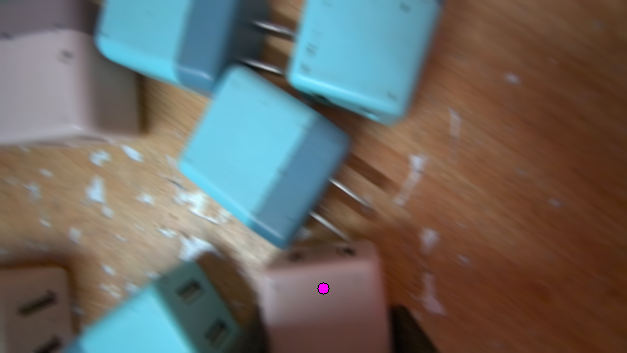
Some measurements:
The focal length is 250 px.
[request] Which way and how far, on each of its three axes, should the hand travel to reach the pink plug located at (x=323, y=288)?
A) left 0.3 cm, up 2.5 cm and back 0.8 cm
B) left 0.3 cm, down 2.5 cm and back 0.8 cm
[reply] A
